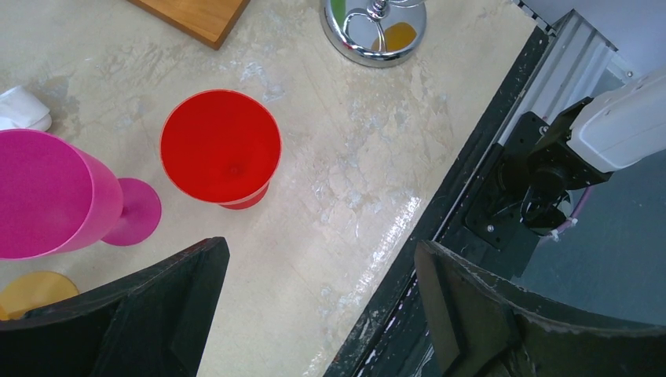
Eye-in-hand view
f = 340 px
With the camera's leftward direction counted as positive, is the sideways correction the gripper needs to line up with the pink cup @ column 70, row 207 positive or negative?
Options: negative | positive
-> positive
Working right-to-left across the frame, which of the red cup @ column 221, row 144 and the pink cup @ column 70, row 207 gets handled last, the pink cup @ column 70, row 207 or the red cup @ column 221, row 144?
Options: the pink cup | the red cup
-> the pink cup
